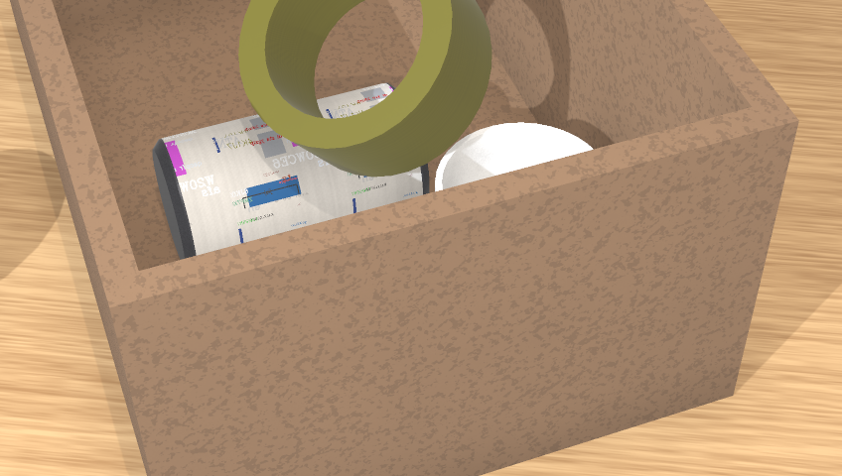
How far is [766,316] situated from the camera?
0.716m

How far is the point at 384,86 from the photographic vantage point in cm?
73.1

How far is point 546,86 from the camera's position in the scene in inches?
30.58

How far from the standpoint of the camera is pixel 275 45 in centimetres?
67.5

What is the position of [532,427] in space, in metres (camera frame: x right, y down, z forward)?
(0.048, 0.081, 0.644)

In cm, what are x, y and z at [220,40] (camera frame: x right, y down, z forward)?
(-11.3, -11.2, 85.4)

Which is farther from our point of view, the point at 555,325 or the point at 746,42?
the point at 746,42

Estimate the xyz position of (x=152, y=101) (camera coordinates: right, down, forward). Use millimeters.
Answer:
(-146, -74, 819)

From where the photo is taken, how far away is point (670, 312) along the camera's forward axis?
2.033ft

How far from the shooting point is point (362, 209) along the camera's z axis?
2.353 feet

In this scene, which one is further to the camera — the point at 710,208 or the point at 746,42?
the point at 746,42

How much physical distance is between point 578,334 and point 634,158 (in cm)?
9.2

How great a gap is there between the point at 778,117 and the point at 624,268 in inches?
3.25

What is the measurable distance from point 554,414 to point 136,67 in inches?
13.25

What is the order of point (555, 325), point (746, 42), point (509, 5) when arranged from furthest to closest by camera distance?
point (746, 42) → point (509, 5) → point (555, 325)

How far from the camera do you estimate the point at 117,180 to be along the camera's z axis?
777 millimetres

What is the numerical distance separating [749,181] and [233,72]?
352mm

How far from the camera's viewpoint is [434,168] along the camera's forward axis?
78.2 cm

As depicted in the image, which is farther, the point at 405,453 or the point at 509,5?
the point at 509,5

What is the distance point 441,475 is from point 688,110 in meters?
0.186

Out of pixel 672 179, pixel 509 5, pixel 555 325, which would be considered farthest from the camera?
pixel 509 5

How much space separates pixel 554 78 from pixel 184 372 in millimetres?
300

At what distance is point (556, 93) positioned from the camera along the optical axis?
76.5cm
